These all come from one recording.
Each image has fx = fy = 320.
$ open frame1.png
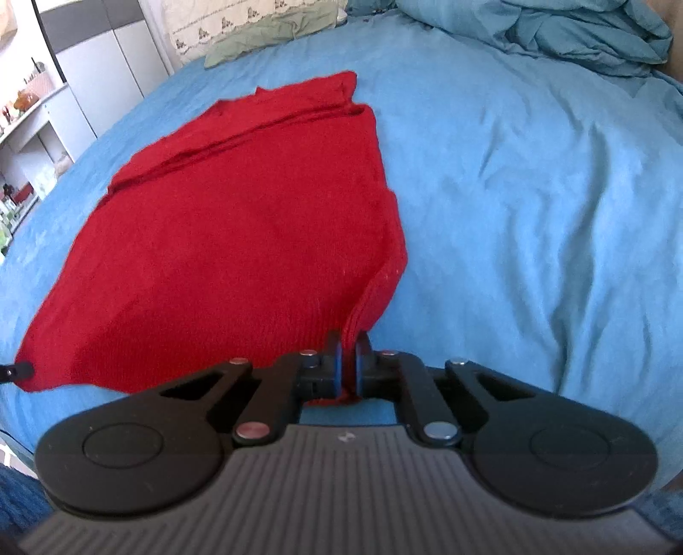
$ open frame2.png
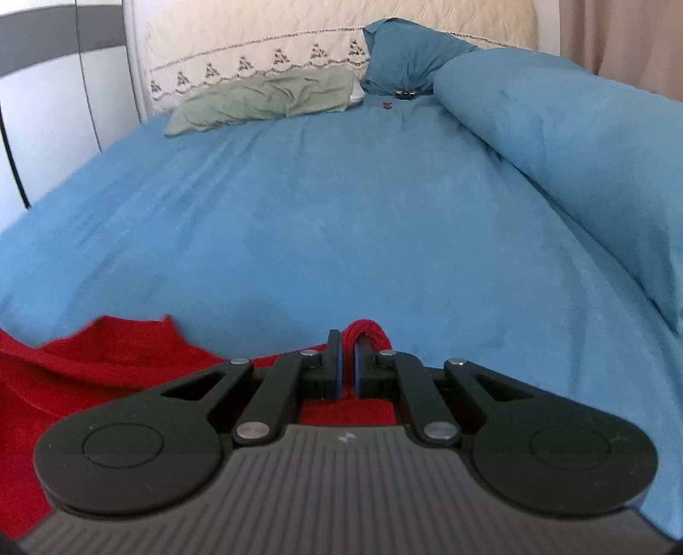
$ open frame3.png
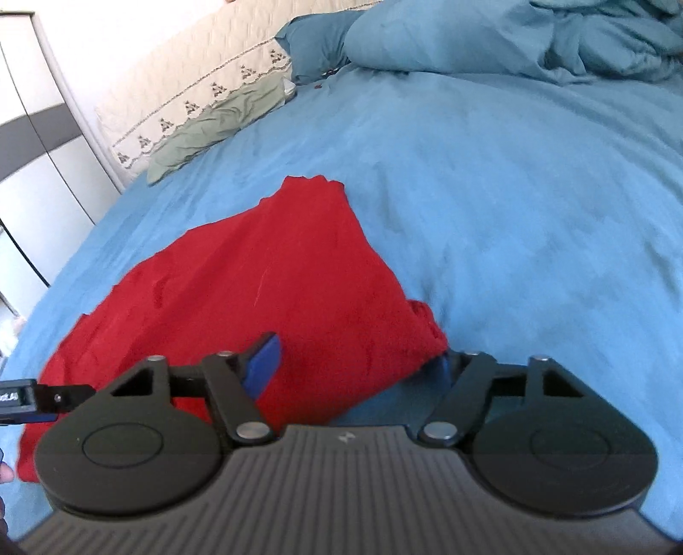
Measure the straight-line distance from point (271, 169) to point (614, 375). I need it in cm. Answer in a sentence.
The vector from point (271, 169) to point (614, 375) has a length of 41.0 cm.
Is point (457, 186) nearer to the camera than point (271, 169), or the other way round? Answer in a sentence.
Of point (271, 169) and point (457, 186), the lower depth value goes to point (457, 186).
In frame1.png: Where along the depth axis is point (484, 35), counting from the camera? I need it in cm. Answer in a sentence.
As far as I can tell, point (484, 35) is 44.2 cm from the camera.
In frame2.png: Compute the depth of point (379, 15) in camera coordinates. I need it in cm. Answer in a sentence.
The distance from the camera to point (379, 15) is 104.5 cm.
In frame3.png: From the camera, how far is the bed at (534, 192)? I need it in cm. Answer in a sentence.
The camera depth at the bed at (534, 192) is 16.3 cm.
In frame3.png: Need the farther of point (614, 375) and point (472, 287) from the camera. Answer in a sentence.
Of the pair point (614, 375) and point (472, 287), the one farther out is point (472, 287).
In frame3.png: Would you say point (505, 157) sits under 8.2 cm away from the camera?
no
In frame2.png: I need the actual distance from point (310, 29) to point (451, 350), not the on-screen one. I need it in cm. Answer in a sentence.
The segment joining point (310, 29) and point (451, 350) has a length of 140.7 cm.
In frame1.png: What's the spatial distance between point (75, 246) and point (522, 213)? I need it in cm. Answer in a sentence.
The straight-line distance between point (75, 246) and point (522, 213) is 52.8 cm.
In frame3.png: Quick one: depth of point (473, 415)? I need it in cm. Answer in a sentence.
From the lens, point (473, 415) is about 6.3 cm away.
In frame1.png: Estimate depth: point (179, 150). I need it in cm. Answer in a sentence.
The camera is separated from point (179, 150) by 38.2 cm.
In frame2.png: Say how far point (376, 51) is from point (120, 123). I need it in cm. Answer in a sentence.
Measured in 3D, the distance from point (376, 51) to point (120, 123) is 120.7 cm.
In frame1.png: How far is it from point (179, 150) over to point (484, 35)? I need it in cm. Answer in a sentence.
The distance from point (179, 150) to point (484, 35) is 57.5 cm.
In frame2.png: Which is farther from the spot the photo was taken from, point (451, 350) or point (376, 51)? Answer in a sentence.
Between point (451, 350) and point (376, 51), the one lying at greater depth is point (376, 51).
